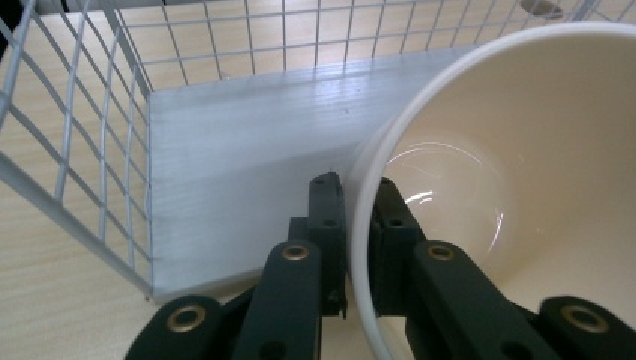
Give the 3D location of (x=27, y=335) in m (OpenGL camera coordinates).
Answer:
(-0.137, -0.073, -0.152)

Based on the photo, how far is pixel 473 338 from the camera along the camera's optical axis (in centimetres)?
4.8

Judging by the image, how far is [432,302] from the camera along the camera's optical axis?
61 millimetres

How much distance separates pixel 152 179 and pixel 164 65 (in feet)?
0.435

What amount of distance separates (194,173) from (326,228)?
0.461ft

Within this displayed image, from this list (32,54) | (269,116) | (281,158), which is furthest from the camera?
(32,54)

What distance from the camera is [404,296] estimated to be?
7.7 cm

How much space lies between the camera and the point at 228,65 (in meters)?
0.277

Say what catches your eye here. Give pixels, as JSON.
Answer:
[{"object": "wire basket", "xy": [77, 150]}, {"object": "cream mug", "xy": [527, 186]}]

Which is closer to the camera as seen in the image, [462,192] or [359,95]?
[462,192]

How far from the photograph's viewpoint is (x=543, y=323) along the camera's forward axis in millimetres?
56

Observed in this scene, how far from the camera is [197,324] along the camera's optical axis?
0.055 meters

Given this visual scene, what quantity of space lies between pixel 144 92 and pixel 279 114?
0.331 feet

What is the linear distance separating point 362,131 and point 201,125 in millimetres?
108

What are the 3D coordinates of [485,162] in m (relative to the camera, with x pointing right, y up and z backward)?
(0.076, 0.008, -0.148)

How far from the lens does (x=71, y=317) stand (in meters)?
0.158

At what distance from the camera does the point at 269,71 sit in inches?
10.73

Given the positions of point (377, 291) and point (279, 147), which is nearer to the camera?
point (377, 291)
